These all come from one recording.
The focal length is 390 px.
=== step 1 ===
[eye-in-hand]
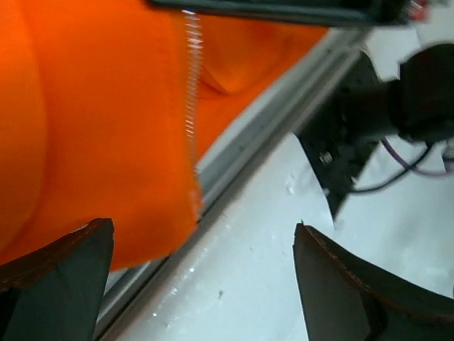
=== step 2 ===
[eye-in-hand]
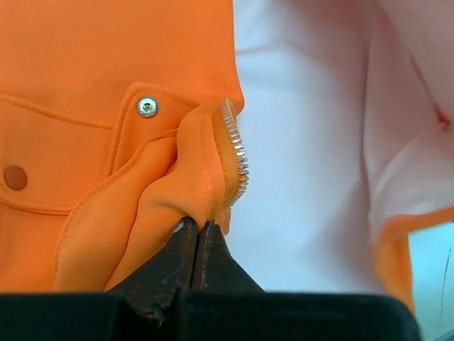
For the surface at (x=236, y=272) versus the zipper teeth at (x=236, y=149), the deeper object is the zipper teeth at (x=236, y=149).
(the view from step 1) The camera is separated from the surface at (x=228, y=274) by 32 cm.
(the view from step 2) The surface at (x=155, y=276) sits 9 cm from the camera.
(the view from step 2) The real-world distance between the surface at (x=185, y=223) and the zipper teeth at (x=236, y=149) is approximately 3 cm.
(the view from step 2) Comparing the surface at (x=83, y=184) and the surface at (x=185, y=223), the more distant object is the surface at (x=83, y=184).
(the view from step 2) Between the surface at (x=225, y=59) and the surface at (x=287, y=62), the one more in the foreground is the surface at (x=225, y=59).
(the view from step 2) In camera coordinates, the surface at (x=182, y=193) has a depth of 14 cm.
